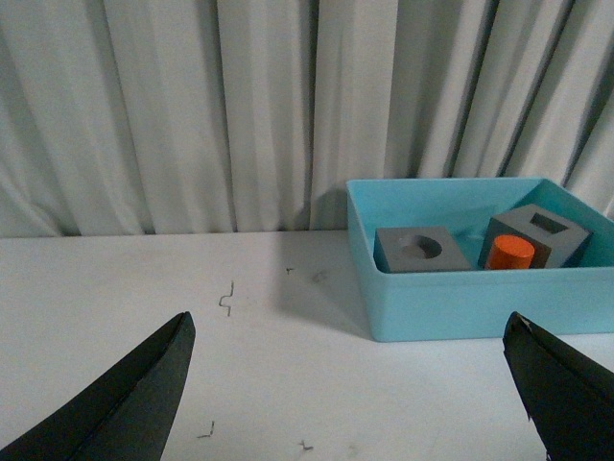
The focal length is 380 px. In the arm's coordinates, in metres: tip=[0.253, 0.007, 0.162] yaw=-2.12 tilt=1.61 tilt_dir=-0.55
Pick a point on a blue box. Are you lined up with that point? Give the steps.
Blue box: at (448, 295)
Where the gripper would land if lowered vertically: below the image
Gap right in the image ≈ 0.141 m
Gap up in the image ≈ 0.240 m
Image right, in the arm's axes = (cos(yaw), sin(yaw)) = (cos(-2.12), sin(-2.12)) = (-0.522, -0.853)
Image up, in the arm's axes = (-sin(yaw), cos(yaw)) = (0.853, -0.522)
Move = gap right × image right + gap up × image up = 0.141 × (-0.522, -0.853) + 0.240 × (0.853, -0.522) = (0.131, -0.246) m
Target = tip + move = (0.253, 0.007) + (0.131, -0.246) = (0.384, -0.239) m
Length of the move = √(0.131² + (-0.246)²) = 0.279 m
Lined up (within 0.02 m)? 0.279 ≥ 0.02, so no
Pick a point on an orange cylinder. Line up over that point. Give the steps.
Orange cylinder: at (512, 252)
Where the gripper would land if lowered vertically: below the image
Gap right in the image ≈ 0.236 m
Gap up in the image ≈ 0.306 m
Image right, in the arm's axes = (cos(yaw), sin(yaw)) = (cos(-2.12), sin(-2.12)) = (-0.522, -0.853)
Image up, in the arm's axes = (-sin(yaw), cos(yaw)) = (0.853, -0.522)
Move = gap right × image right + gap up × image up = 0.236 × (-0.522, -0.853) + 0.306 × (0.853, -0.522) = (0.138, -0.361) m
Target = tip + move = (0.253, 0.007) + (0.138, -0.361) = (0.391, -0.354) m
Length of the move = √(0.138² + (-0.361)²) = 0.386 m
Lined up before the move (within 0.02 m)? 0.386 ≥ 0.02, so no
